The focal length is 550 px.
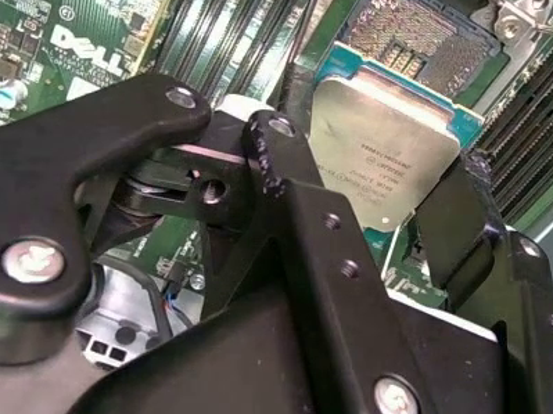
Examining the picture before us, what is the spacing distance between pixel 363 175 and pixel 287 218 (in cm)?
6.6

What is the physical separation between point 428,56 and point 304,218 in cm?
12.6

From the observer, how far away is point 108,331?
0.302 metres

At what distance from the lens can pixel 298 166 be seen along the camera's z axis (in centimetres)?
10.5

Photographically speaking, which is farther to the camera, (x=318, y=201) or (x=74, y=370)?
(x=318, y=201)

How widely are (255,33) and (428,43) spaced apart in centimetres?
6.1

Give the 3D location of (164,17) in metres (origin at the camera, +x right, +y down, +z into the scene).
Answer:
(-0.039, -0.066, 0.190)

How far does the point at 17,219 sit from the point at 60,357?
0.017 m

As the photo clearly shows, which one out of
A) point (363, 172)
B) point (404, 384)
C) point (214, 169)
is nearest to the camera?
point (404, 384)

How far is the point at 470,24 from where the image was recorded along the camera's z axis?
0.178 m

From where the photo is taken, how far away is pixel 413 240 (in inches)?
9.01

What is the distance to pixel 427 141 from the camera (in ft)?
0.459

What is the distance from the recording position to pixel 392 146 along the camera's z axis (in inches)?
5.61

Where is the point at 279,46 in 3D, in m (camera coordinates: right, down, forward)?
(0.001, -0.057, 0.192)

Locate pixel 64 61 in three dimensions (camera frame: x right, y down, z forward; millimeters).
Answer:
(-77, -54, 206)

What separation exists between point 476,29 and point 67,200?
0.154 meters

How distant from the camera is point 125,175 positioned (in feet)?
0.338

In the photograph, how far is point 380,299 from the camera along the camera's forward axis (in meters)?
0.076

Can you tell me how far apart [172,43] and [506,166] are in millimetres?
136

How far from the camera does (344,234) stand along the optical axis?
8.6cm

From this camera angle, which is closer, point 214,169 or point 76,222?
point 76,222

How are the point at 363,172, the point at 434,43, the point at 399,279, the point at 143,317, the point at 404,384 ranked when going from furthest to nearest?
the point at 143,317, the point at 399,279, the point at 434,43, the point at 363,172, the point at 404,384

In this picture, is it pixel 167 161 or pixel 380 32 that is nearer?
pixel 167 161
